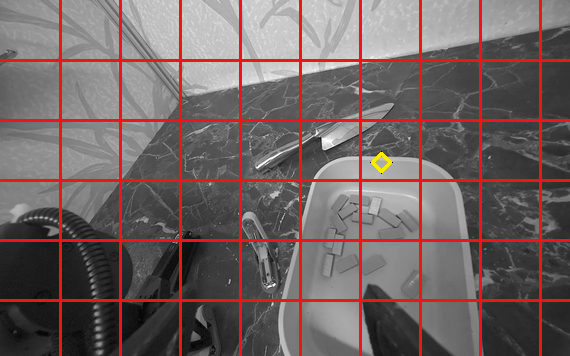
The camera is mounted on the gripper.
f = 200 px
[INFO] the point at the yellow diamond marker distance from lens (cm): 27.2
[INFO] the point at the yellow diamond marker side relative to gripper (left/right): right
